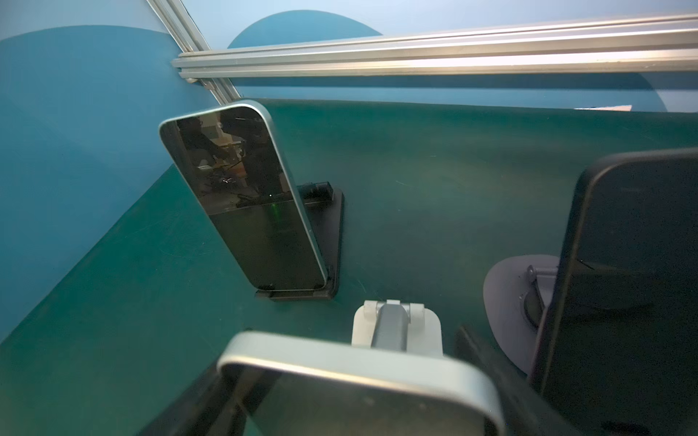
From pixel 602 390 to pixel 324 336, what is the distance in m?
0.17

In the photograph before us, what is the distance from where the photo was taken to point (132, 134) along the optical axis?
0.39 m

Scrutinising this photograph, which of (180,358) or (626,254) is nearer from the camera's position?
(626,254)

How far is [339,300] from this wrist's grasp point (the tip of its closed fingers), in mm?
129

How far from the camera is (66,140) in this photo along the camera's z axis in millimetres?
326

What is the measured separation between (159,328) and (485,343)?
0.979 feet

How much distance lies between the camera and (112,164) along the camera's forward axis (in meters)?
0.37

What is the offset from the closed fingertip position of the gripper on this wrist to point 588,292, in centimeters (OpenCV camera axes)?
(10.5, -1.3, 1.3)

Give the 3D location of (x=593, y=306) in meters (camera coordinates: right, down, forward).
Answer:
(0.108, 0.044, 0.109)

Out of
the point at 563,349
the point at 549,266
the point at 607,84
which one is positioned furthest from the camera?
the point at 607,84

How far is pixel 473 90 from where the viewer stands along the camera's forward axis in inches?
12.17

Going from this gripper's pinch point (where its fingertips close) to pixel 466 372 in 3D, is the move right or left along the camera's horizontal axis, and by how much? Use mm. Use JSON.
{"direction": "right", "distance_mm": 25}

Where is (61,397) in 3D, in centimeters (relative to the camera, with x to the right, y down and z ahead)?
(-27.0, 17.3, 23.0)

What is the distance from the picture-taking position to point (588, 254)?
3.97 inches

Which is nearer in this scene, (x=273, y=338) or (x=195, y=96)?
(x=273, y=338)

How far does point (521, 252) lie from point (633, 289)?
4.08 inches

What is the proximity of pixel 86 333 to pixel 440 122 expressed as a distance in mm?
463

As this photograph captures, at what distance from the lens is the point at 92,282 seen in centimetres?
30.4

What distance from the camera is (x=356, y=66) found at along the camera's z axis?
300 millimetres

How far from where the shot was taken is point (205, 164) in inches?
5.93

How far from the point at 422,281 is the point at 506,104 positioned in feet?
0.78

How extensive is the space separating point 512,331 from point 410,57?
0.847 feet

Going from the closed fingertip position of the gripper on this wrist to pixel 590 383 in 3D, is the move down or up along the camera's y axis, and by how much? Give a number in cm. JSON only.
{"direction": "down", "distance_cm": 3.8}

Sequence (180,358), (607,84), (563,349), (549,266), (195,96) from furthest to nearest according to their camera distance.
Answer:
(195,96) → (607,84) → (180,358) → (549,266) → (563,349)

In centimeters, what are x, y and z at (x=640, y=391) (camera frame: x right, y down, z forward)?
(14.3, 8.9, 12.2)

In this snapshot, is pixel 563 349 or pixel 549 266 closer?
pixel 563 349

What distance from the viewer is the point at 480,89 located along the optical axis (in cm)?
30.5
